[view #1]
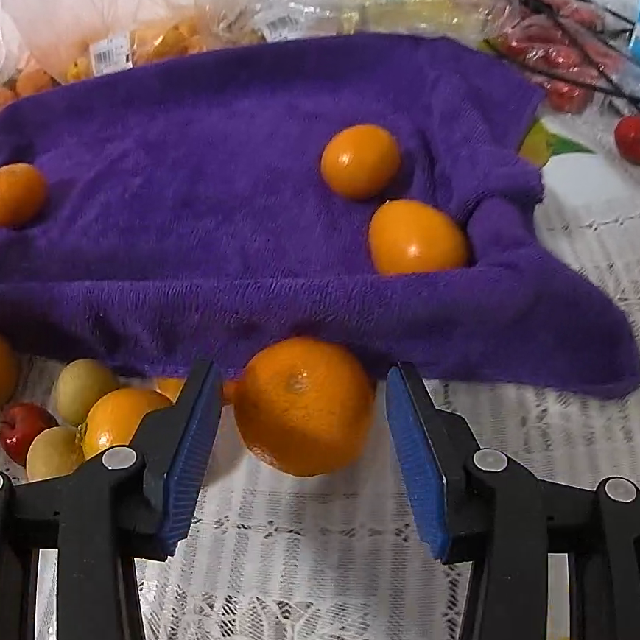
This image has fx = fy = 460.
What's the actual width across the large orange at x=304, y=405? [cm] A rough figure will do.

roughly 4 centimetres

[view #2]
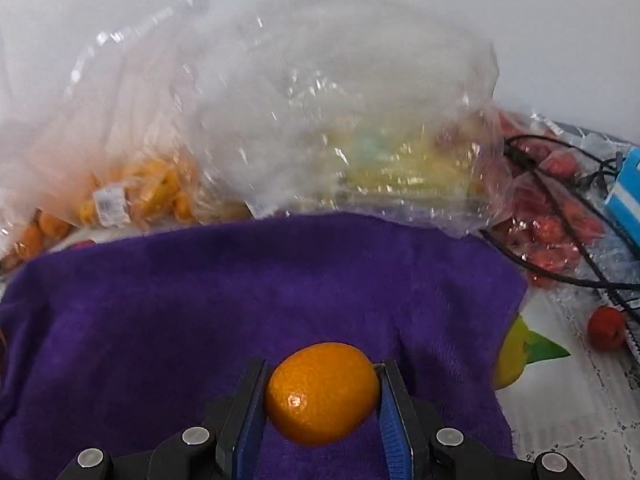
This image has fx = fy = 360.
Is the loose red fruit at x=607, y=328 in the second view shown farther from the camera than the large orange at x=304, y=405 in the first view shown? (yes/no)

yes

